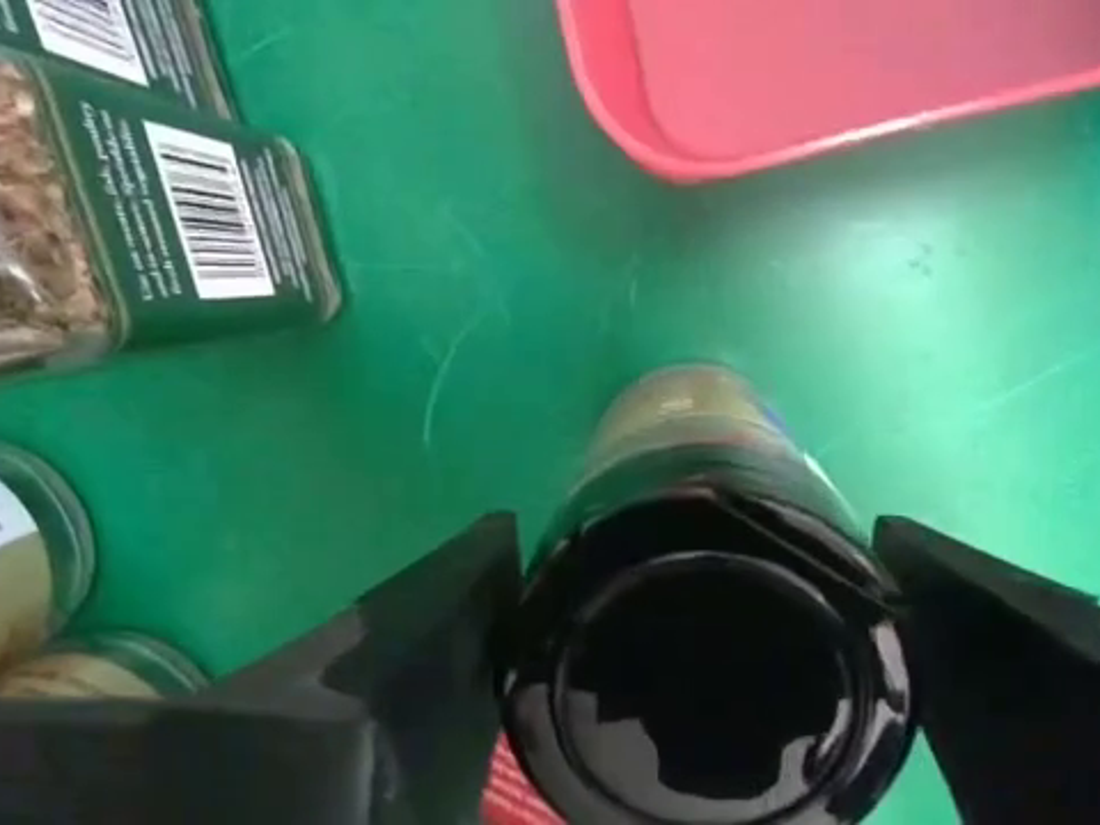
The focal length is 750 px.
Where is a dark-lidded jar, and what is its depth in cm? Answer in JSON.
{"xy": [704, 677], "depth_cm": 7.9}
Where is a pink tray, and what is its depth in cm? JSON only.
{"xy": [736, 88], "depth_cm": 15.6}
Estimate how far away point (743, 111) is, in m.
0.157
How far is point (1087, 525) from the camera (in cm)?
17.2
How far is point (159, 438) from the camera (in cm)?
18.6
